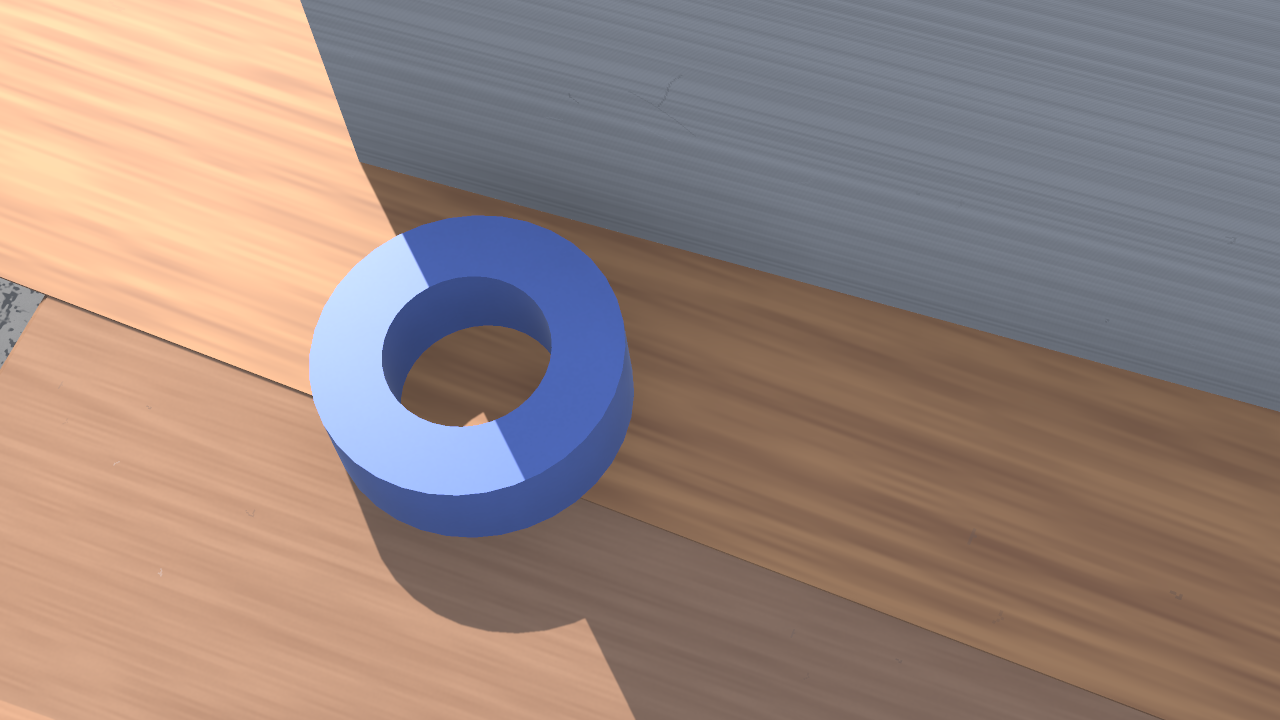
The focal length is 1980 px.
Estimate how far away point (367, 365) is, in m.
0.37
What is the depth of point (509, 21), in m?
0.35
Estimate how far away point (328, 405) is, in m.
0.37
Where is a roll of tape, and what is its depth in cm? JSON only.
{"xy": [440, 302], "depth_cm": 38.3}
